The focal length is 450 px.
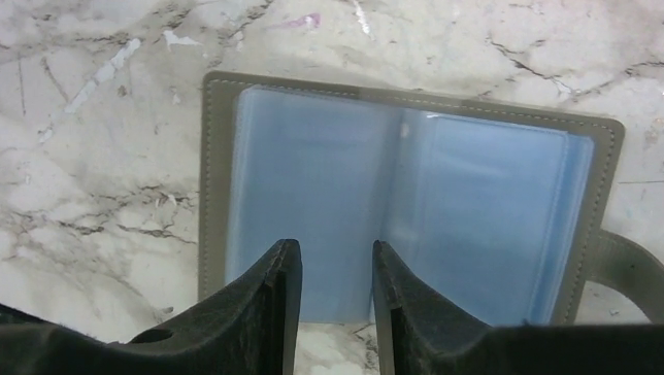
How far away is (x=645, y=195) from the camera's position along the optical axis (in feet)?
0.52

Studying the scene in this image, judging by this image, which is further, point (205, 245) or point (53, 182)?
point (53, 182)

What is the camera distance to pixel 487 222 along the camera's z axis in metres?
0.18

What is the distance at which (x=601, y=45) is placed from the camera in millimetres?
155

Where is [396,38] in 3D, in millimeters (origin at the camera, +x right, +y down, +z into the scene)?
(26, -59, 177)

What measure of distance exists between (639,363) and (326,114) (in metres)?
0.15

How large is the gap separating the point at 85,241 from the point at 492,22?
0.23 metres

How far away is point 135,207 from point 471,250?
169mm

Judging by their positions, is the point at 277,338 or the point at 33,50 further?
the point at 33,50

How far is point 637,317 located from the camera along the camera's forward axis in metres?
0.17

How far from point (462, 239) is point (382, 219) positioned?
3.4 centimetres

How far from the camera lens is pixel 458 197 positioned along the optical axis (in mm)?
177

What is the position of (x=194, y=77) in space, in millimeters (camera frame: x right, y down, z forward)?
(-63, -51, 209)

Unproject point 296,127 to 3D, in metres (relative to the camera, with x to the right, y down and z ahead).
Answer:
(-0.014, -0.024, 0.182)

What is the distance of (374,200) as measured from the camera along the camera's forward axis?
0.606 ft

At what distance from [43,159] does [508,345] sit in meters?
0.28

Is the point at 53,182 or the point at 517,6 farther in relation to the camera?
the point at 53,182

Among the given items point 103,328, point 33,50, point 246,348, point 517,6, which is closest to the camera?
point 246,348

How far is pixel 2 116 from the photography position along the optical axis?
9.89 inches

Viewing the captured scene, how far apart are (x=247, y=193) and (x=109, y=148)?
92 millimetres

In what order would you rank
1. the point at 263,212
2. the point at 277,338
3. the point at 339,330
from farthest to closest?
the point at 339,330, the point at 263,212, the point at 277,338

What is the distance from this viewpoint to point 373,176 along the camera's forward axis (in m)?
0.18

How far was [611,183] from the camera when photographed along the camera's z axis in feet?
0.53
